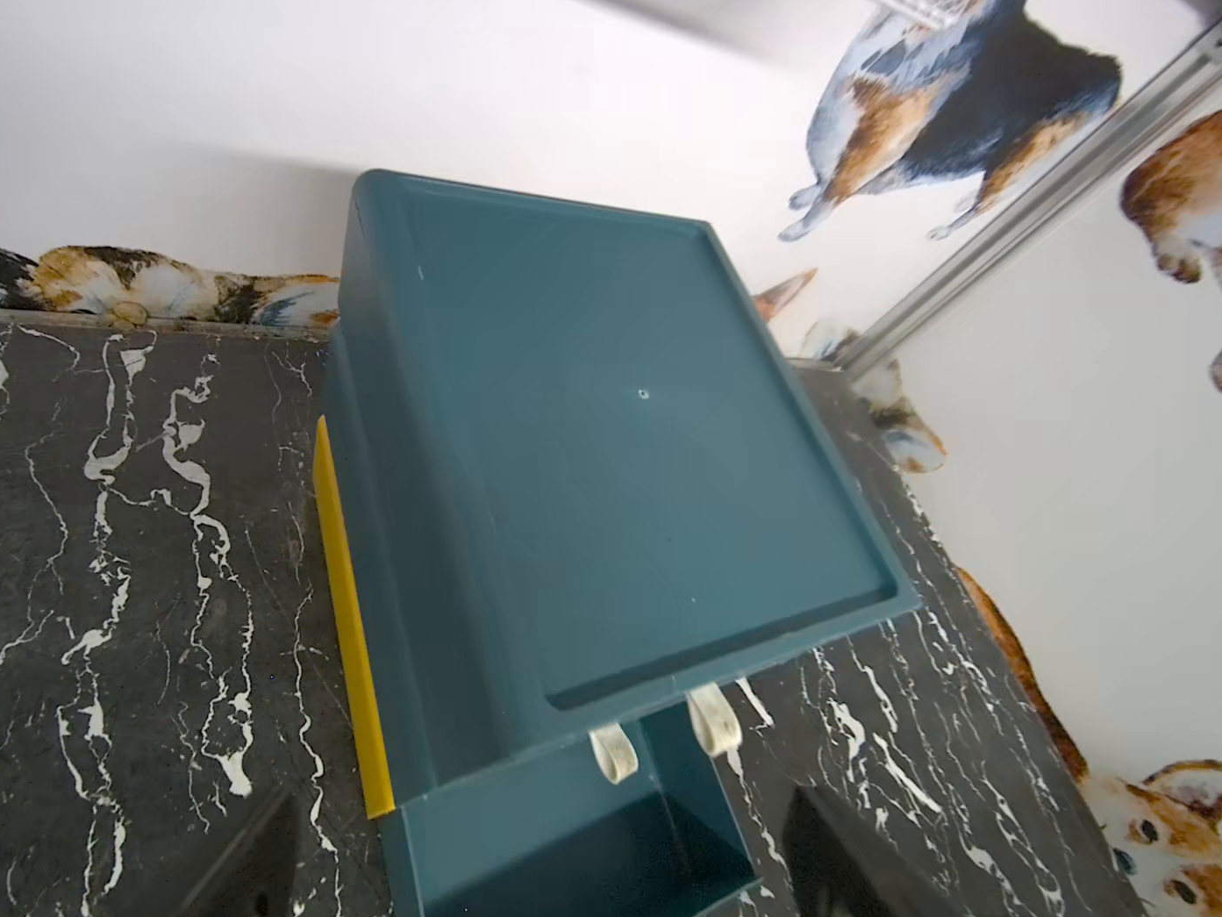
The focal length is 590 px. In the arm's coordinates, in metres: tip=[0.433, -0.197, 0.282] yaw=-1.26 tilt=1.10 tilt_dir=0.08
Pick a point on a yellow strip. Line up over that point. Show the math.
Yellow strip: pixel (364, 689)
Spot straight below the gripper: (331, 874)
Gap right in the image: about -0.007 m (as if seen from straight overhead; perspective puts the point's pixel right of the landing spot)
Gap up in the image: about 0.070 m
Image right, in the arm's axes = (cos(yaw), sin(yaw)) = (cos(-1.26), sin(-1.26)) = (0.306, -0.952)
Image up, in the arm's axes = (-sin(yaw), cos(yaw)) = (0.952, 0.306)
Move = gap right * image right + gap up * image up = -0.007 * (0.306, -0.952) + 0.070 * (0.952, 0.306) = (0.064, 0.028) m
Goal = tip + move = (0.433, -0.197) + (0.064, 0.028) = (0.497, -0.169) m
Length of the move = sqrt(0.064^2 + 0.028^2) = 0.070 m
Already lined up (within 0.02 m)? 0.070 >= 0.02, so no
